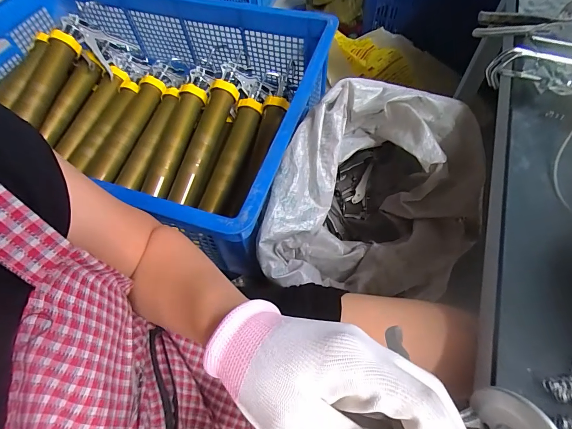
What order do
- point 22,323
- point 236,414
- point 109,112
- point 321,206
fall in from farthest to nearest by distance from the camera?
point 109,112 > point 321,206 > point 236,414 > point 22,323

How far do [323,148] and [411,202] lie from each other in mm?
190

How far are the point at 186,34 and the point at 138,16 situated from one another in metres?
0.133

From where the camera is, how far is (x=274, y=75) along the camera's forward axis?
0.864 m

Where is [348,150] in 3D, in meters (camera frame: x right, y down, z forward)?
(0.111, -0.114, 0.588)

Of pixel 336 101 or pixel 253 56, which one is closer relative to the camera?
pixel 336 101

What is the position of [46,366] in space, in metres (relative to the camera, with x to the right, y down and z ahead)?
(-0.144, 0.092, 0.200)

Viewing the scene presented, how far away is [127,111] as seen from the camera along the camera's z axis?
80.4 cm

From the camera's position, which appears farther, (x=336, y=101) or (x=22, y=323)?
(x=336, y=101)

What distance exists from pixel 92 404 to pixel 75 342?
0.139 ft

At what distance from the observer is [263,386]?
0.562 ft

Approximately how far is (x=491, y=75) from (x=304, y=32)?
436 mm

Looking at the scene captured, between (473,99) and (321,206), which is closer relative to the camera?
(321,206)

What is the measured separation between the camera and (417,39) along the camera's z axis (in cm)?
112.4

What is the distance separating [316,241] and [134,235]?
34.3 cm

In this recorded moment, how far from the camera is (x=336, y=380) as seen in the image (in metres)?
0.160

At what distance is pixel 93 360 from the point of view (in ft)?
0.720

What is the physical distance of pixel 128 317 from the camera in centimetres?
27.6

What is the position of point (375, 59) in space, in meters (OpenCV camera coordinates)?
(0.312, -0.540, 1.152)

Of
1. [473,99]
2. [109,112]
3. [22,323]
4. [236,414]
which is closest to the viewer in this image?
[22,323]

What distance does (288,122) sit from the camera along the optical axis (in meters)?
0.551

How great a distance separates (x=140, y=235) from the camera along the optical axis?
12.99 inches

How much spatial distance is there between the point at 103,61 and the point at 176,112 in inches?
11.07
